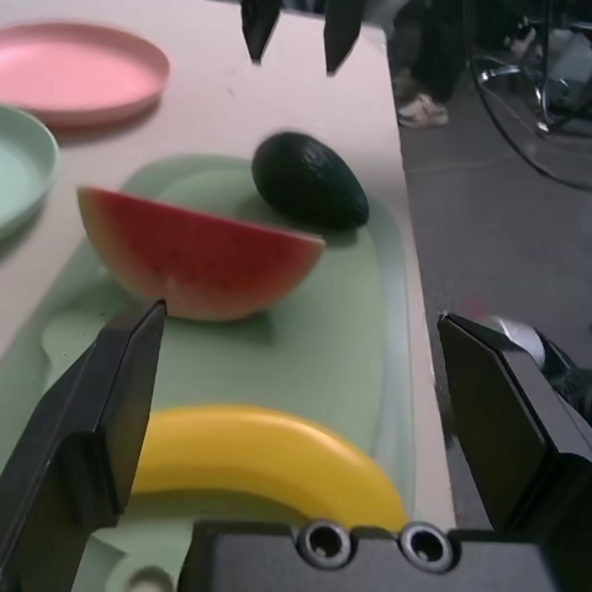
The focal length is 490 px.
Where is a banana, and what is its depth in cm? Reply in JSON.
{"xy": [280, 456], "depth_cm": 19.8}
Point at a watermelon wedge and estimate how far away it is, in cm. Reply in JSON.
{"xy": [217, 268], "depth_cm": 25.5}
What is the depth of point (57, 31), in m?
0.508
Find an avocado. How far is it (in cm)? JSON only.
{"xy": [305, 181], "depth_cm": 33.8}
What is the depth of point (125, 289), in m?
0.266
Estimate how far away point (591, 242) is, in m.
1.735
